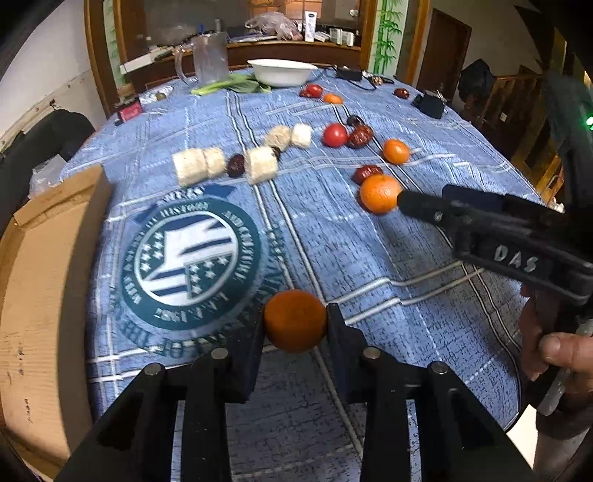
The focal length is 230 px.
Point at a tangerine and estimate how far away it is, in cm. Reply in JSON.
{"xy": [295, 326], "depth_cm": 10.1}
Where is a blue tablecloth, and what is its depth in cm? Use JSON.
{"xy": [371, 252], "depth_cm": 15.6}
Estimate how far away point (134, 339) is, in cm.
11.6
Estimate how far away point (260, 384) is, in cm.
11.0
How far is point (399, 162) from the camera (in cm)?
23.2
